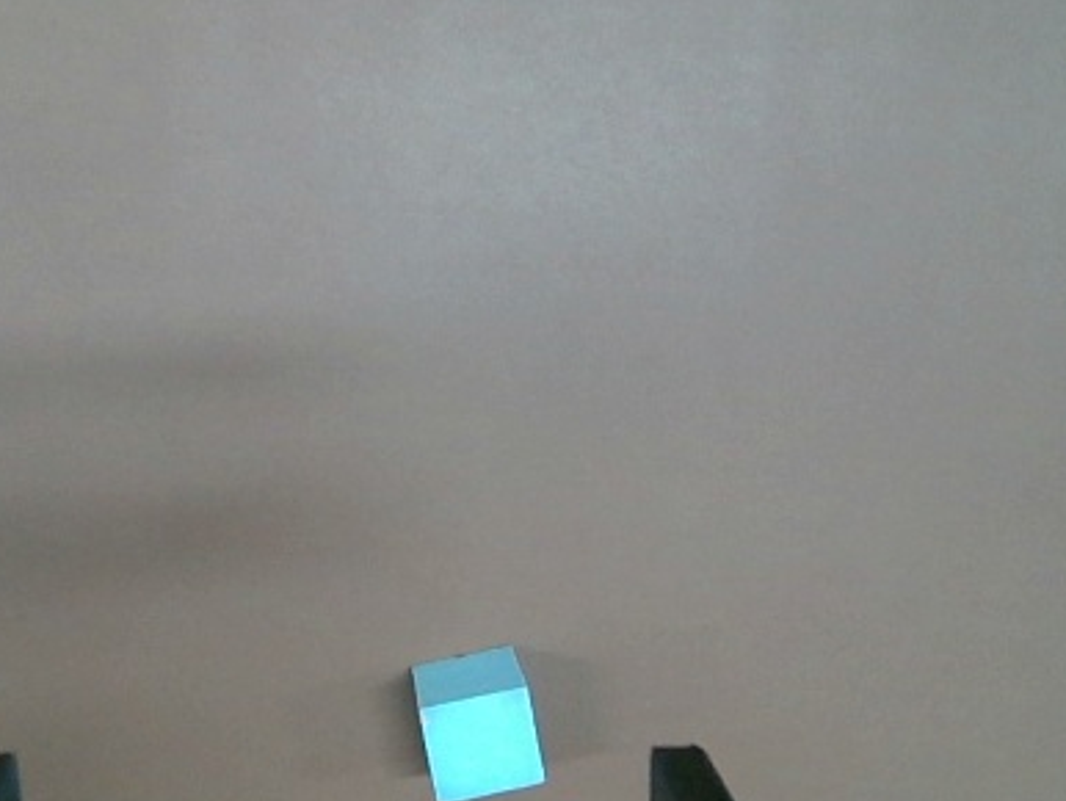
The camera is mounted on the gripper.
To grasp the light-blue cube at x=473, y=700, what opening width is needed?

6.1 centimetres

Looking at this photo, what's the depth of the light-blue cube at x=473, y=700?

59.2 centimetres

